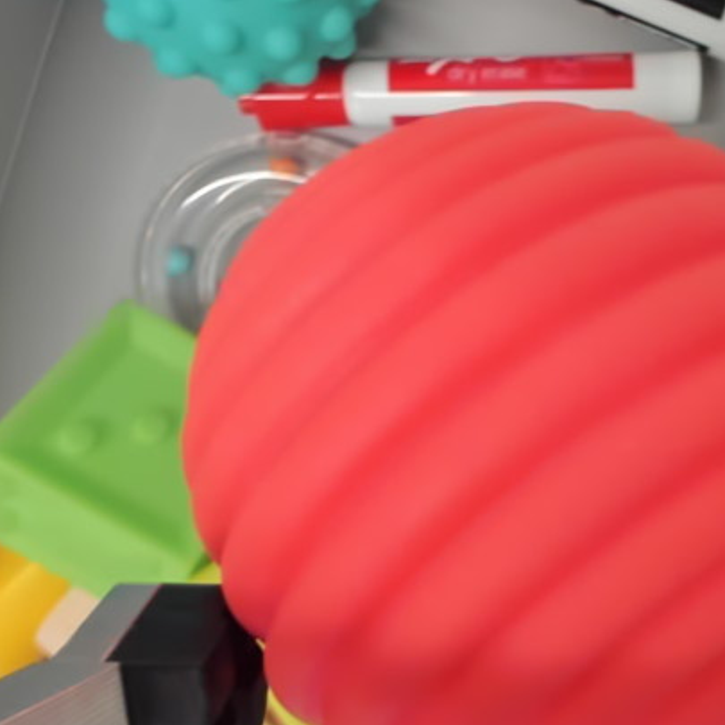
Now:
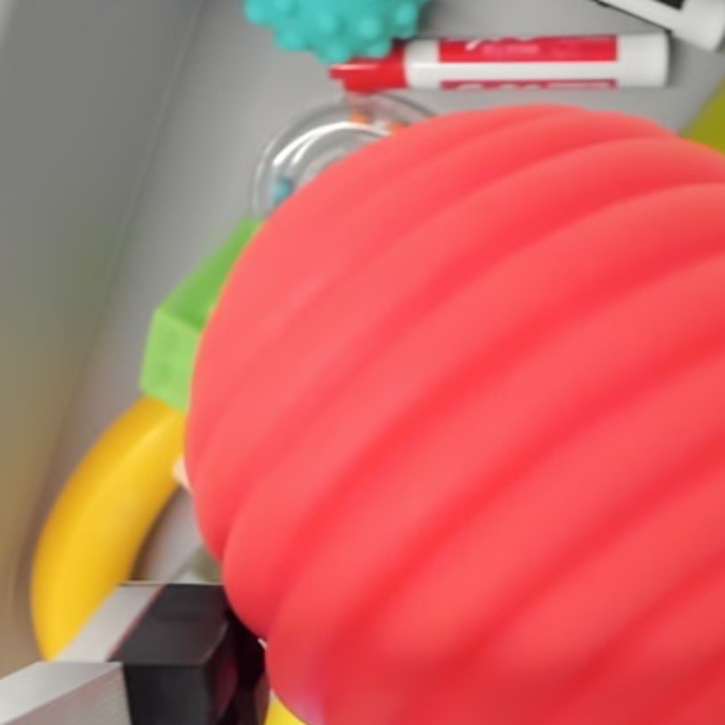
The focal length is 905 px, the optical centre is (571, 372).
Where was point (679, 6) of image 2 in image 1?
[718, 14]
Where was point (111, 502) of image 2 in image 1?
out of view
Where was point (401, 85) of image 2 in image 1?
[340, 121]
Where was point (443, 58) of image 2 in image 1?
[395, 85]
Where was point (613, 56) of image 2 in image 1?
[627, 82]
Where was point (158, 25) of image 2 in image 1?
out of view
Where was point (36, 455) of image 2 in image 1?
out of view
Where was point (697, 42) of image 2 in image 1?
out of view
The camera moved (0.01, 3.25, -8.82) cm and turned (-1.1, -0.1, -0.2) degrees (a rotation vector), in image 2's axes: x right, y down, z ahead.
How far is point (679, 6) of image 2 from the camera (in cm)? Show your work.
Same point in image 1: (718, 14)
Lens distortion: small
With the camera's turn undone = (718, 14) rotated by (1.1, 0.1, 0.2) degrees = (722, -6)
Disparity in x = 722 - 679 = 43 px
Pixels from centre = 722 - 571 = 151 px
Depth = (focal length * move right - pixels from centre * move ahead) / disparity = (905 * 0.01 - 151 * (-8.82)) / 43 = (9.05 - (-1331.82)) / 43 = 1340.87 / 43 = 31.2 cm
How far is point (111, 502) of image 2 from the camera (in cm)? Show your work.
Same point in image 1: out of view, so can't triangulate
Depth by eye: about 34.7 cm
